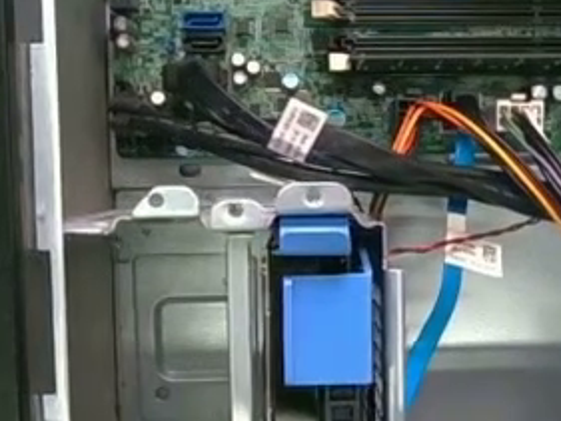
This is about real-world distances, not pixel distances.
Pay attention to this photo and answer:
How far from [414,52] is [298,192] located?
0.145m

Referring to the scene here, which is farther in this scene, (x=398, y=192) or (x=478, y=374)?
(x=478, y=374)

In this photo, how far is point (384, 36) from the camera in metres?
0.313

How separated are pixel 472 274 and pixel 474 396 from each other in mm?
55

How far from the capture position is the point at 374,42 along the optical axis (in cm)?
31.3

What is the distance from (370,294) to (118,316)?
0.182 meters

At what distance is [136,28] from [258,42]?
1.92 inches

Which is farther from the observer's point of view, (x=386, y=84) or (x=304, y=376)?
(x=386, y=84)

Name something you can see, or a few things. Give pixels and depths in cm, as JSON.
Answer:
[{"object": "metal drive cage", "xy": [172, 334], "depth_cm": 34.3}, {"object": "disk", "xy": [322, 318], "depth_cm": 18.6}]

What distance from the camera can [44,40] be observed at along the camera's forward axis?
17.5 cm

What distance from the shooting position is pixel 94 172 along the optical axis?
30.1 cm

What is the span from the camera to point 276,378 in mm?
192

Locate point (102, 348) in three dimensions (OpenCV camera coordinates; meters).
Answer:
(-0.069, 0.054, 0.316)

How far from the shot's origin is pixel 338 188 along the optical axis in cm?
18.4

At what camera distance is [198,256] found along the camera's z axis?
13.45 inches

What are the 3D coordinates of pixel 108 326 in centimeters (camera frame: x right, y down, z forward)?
(-7.0, 4.8, 33.2)

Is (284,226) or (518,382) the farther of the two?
(518,382)

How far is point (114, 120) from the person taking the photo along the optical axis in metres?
0.307
